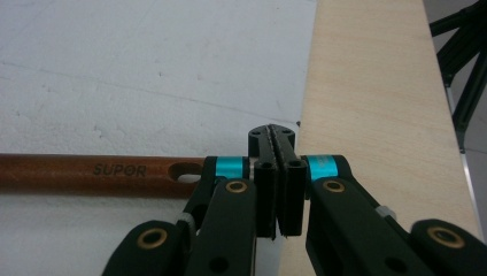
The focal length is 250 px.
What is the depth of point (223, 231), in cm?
5.3
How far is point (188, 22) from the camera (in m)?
0.182
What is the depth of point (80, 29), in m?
0.174
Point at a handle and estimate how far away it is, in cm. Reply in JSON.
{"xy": [86, 173], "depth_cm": 10.8}
